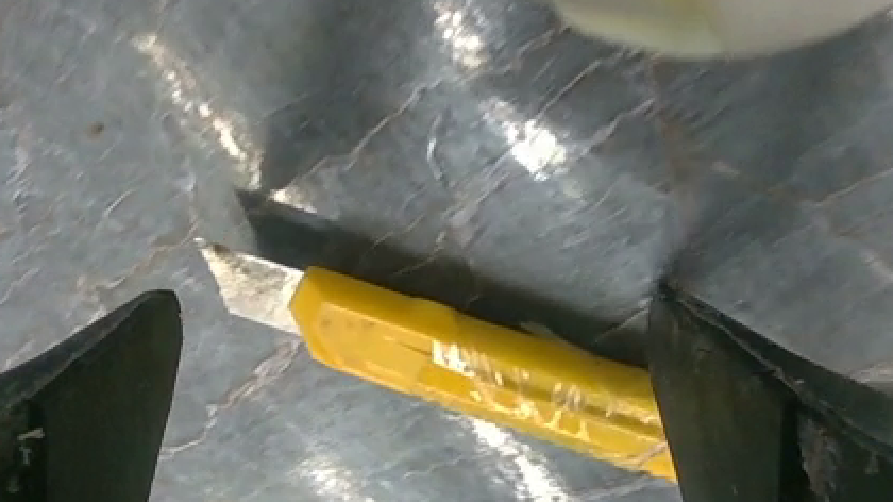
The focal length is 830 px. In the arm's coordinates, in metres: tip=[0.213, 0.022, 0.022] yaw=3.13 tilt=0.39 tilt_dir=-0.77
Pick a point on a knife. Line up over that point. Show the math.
Knife: pixel (470, 362)
Spot straight below the gripper: (430, 264)
Gap right in the image: about 0.011 m
Gap up in the image: about -0.012 m
Image right, in the arm's axes = (cos(yaw), sin(yaw)) = (cos(3.13), sin(3.13)) = (-1.000, 0.012)
Image up, in the arm's axes = (-sin(yaw), cos(yaw)) = (-0.012, -1.000)
Move = gap right * image right + gap up * image up = 0.011 * (-1.000, 0.012) + (-0.012) * (-0.012, -1.000) = (-0.011, 0.012) m
Target = tip + move = (0.213, 0.022) + (-0.011, 0.012) = (0.202, 0.034) m
Distance to move = sqrt((-0.011)^2 + 0.012^2) = 0.016 m
Lined up to begin with (within 0.02 m)? 0.016 < 0.02, so yes
